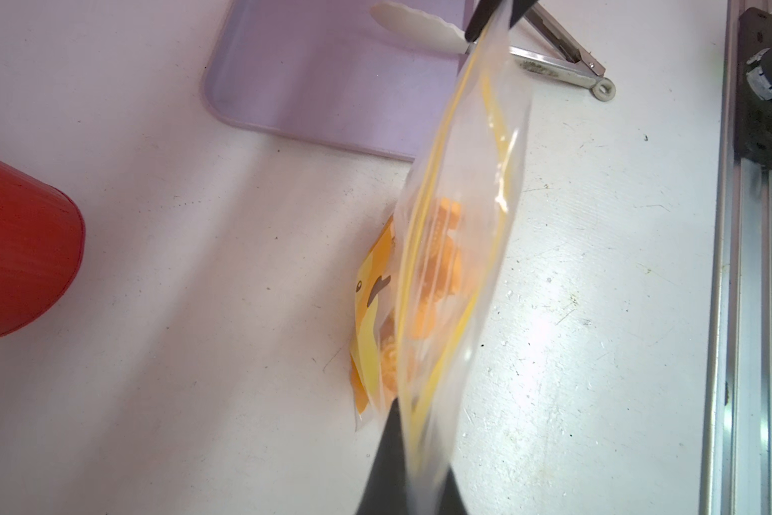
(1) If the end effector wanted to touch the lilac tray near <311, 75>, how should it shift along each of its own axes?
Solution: left: 0.087 meters, up: 0.066 meters, forward: 0.270 meters
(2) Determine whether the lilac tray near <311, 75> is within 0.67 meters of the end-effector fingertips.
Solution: yes
